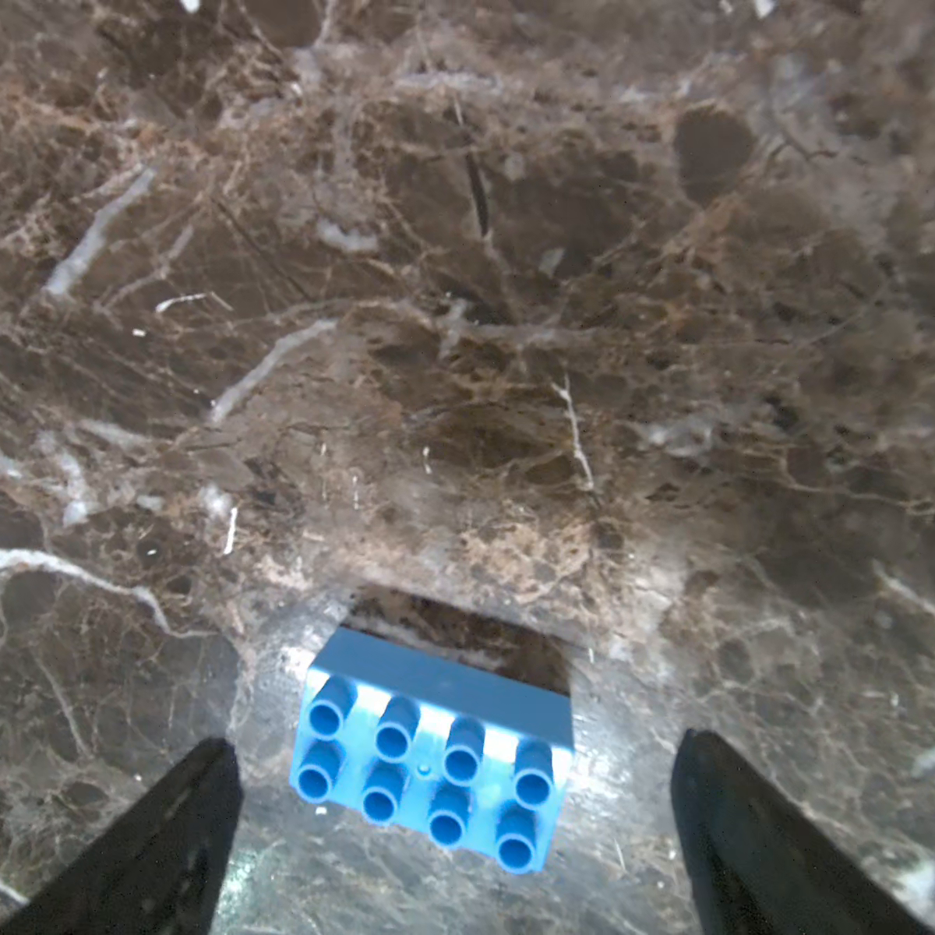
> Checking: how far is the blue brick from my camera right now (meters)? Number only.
0.121
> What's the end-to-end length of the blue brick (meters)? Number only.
0.062
